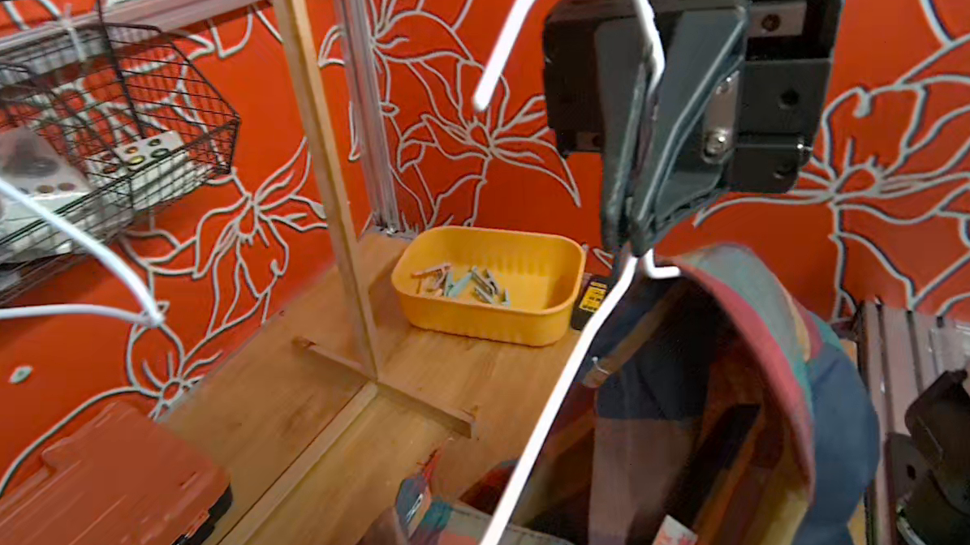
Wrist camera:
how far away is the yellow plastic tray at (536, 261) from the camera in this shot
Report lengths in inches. 31.0
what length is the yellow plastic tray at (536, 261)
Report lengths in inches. 9.9
